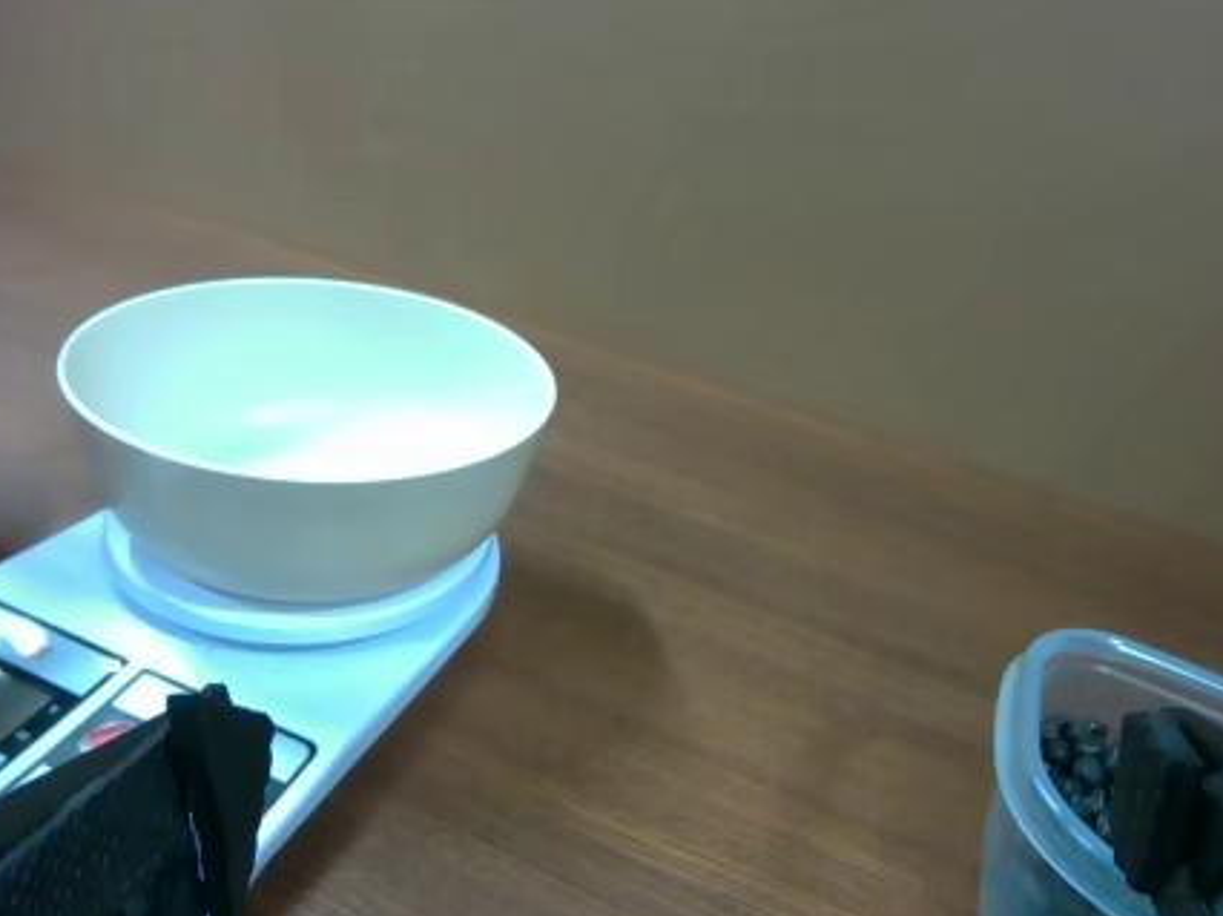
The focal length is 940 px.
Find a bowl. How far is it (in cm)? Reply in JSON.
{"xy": [314, 412], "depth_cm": 40.3}
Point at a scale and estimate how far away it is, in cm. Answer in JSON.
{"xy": [41, 659], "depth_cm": 29.4}
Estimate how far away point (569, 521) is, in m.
0.47
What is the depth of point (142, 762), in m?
0.08
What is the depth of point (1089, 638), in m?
0.32
